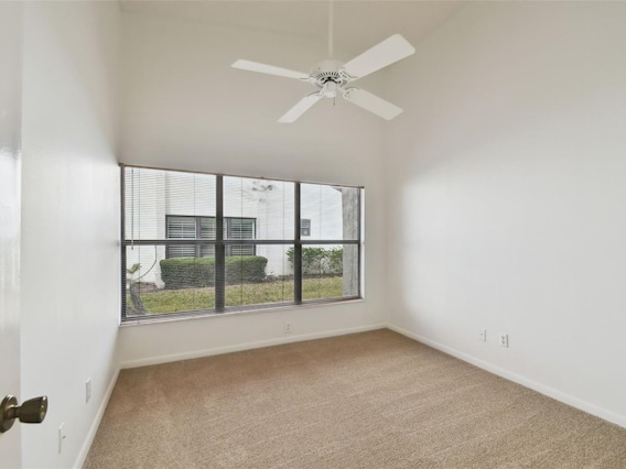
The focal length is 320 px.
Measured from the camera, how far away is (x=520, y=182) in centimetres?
273

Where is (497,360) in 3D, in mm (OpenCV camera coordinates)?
(1729, 1180, 2917)

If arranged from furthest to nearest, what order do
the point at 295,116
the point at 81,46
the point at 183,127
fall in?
the point at 183,127
the point at 295,116
the point at 81,46

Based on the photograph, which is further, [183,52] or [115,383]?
[183,52]

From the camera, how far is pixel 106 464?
1866mm

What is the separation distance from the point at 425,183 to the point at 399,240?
2.72ft

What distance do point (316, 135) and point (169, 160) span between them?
1707 millimetres

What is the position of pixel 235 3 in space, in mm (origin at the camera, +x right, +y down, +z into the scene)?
(-774, -2315, 3230)

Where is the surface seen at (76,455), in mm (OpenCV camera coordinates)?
(-1283, 1202, 1786)

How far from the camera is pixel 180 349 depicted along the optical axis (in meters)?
3.35

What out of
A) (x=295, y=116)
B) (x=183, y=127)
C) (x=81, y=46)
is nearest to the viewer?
(x=81, y=46)

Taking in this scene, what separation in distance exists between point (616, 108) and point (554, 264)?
3.88 ft

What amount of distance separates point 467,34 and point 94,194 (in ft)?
12.1

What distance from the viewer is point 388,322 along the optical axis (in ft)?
14.3

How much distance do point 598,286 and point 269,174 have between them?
125 inches

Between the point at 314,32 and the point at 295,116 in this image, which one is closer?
the point at 295,116

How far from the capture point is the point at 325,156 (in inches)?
158

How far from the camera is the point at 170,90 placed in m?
3.35

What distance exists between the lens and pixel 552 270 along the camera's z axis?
249cm

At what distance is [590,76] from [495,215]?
123 centimetres

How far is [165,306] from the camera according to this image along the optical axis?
11.1 feet

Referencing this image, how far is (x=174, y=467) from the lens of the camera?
184cm

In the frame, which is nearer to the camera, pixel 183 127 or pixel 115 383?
pixel 115 383
